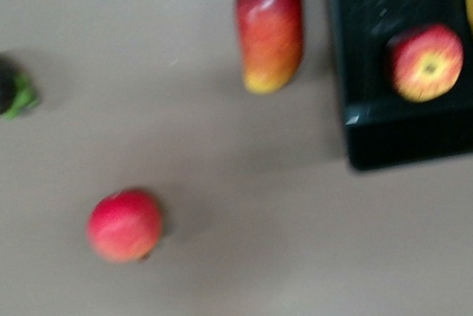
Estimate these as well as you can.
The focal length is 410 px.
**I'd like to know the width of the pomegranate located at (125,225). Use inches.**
3.2 inches

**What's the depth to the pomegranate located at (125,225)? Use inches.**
17.1 inches

